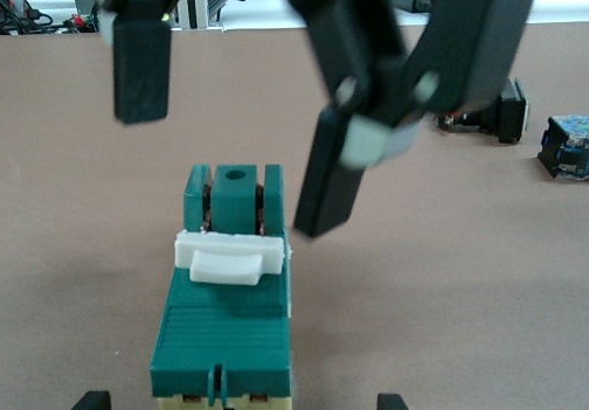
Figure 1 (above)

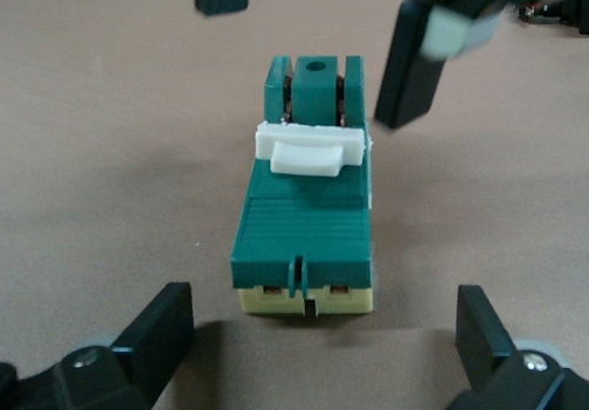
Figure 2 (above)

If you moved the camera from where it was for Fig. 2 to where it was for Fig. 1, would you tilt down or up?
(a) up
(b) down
(a)
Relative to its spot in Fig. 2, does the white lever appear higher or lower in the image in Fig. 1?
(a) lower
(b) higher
(a)
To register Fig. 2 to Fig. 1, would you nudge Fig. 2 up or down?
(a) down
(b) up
(a)
